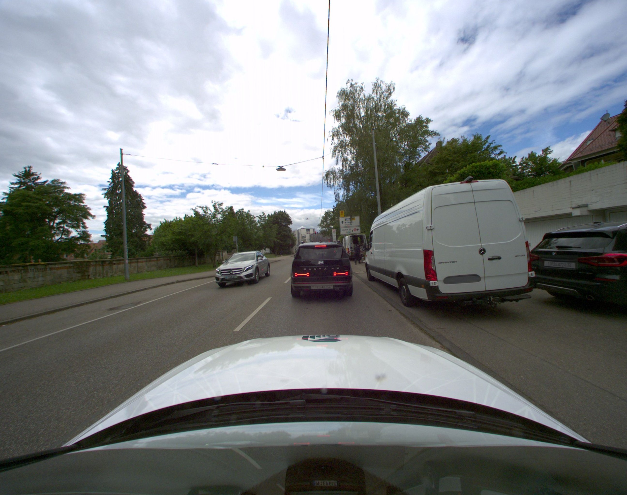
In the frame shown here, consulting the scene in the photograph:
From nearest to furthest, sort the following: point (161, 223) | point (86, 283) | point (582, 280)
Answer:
point (582, 280)
point (86, 283)
point (161, 223)

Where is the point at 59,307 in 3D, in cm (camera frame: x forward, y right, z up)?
(794, -875, -204)

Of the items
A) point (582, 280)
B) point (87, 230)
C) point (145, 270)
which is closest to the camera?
point (582, 280)

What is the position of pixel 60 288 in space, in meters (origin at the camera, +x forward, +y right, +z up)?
(12.25, -13.45, -2.19)

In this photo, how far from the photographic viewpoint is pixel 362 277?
11.2 metres

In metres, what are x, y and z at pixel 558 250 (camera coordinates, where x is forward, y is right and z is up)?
(4.56, 4.68, -0.09)

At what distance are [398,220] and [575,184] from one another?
25.5 feet

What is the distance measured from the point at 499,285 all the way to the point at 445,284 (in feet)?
3.20

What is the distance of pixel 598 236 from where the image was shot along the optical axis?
14.0 feet

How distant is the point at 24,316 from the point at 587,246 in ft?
45.7

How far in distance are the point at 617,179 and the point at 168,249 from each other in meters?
34.0

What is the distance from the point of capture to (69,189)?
3901 centimetres

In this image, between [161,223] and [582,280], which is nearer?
[582,280]

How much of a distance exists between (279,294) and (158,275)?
14702mm

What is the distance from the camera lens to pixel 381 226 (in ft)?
25.1

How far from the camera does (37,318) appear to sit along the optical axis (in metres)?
6.95

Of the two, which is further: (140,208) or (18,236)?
(140,208)

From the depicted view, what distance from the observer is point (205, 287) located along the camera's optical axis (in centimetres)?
1123

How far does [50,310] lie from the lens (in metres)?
7.57

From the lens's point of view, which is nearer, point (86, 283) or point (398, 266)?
point (398, 266)

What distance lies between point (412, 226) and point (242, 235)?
1182 inches

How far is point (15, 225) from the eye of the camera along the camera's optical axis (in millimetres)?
35966

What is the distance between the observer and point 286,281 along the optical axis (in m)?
10.9
